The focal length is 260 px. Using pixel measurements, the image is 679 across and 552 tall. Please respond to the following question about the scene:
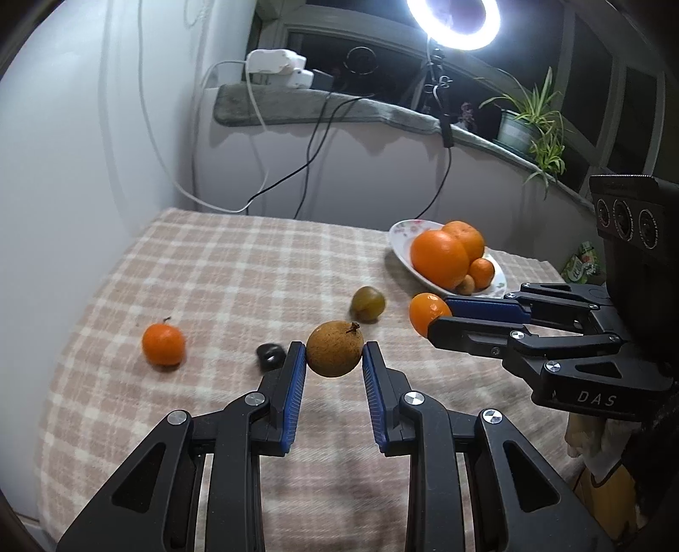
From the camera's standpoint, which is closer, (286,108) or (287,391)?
(287,391)

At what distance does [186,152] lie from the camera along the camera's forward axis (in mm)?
394

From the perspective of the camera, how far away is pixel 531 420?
0.18 m

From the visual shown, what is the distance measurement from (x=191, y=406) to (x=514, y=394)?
0.29 m

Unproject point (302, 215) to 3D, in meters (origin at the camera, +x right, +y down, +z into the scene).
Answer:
(-0.068, -0.142, 0.546)

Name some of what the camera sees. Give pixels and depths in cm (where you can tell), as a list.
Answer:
- ring light [453,21]
- green-brown plum [368,302]: 24.2 cm
- mandarin [163,344]: 15.9 cm
- dark plum [270,356]: 18.5 cm
- brown russet pear [335,347]: 11.1 cm

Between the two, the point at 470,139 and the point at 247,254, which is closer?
the point at 247,254

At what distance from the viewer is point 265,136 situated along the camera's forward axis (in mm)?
424

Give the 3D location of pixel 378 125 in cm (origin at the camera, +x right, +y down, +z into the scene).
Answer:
(8.3, -29.4, 42.5)

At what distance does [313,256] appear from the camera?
313mm

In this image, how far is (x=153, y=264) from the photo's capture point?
251 mm

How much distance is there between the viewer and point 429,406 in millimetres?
72

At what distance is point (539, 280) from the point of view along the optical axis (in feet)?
1.33

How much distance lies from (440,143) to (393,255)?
0.971ft

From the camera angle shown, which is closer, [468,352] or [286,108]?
[468,352]

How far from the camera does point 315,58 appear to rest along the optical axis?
0.88 meters

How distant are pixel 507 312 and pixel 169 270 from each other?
31.3 centimetres

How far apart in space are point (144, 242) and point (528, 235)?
0.89 m
